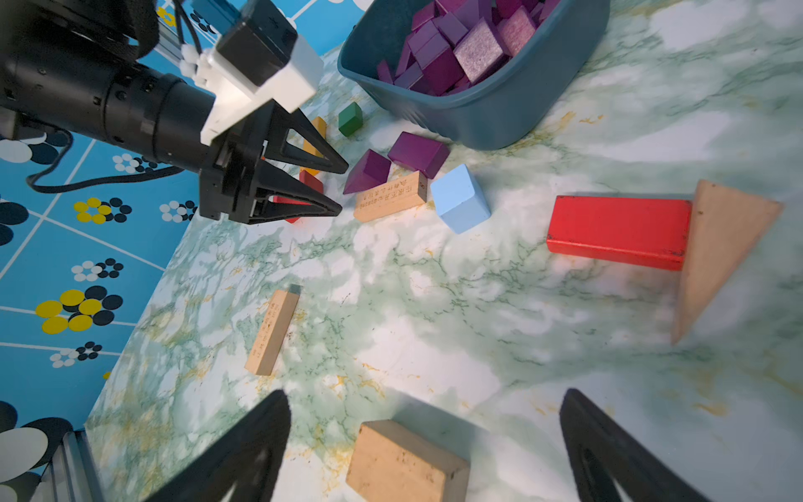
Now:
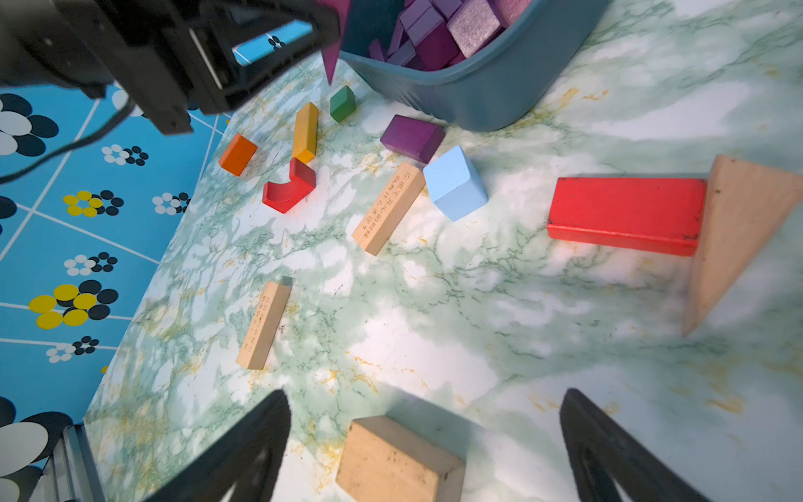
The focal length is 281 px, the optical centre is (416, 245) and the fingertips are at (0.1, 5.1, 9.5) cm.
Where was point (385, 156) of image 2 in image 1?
[392, 170]
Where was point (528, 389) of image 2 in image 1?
[529, 394]
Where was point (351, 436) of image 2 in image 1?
[360, 439]
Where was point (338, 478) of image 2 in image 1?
[348, 479]
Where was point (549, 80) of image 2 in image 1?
[548, 104]
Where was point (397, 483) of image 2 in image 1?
[405, 482]
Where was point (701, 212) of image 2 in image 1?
[687, 231]
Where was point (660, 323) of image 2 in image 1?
[651, 333]
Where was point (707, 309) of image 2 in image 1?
[692, 320]
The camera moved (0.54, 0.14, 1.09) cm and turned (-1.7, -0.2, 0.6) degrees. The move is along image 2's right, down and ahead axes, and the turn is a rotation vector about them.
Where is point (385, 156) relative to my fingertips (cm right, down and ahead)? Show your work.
In image 1: (392, 170)
Lens distortion: small
Corrected for the turn = (392, 170) rotated by (1.7, 0.2, -0.6) degrees = (392, 161)
Shift in x = 392 - 385 = 7 px, too small to triangulate
Depth by eye ~ 27.0 cm
Right of the camera ~ -3.0 cm
Down from the camera ~ -8.0 cm
From the fingertips = (right, down, depth) - fingertips = (-3.0, -8.0, 27.0) - (0.1, 5.1, 9.5) = (-3.1, -13.1, 17.5) cm
If I closed now, would that point be between the fingertips? no
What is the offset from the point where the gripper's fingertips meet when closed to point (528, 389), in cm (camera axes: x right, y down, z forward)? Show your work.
In image 1: (529, 394)
Lens distortion: small
Corrected for the turn = (529, 394) rotated by (1.7, 0.2, -0.6) degrees = (530, 383)
Shift in y = 383 - 389 = -6 px, too small to triangulate
Depth by eye ~ 14.1 cm
Right of the camera ~ 5.6 cm
Down from the camera ~ 6.7 cm
From the fingertips = (right, down, depth) - fingertips = (5.6, 6.7, 14.1) - (0.1, 5.1, 9.5) = (5.5, 1.6, 4.6) cm
If I closed now, would that point be between the fingertips? no
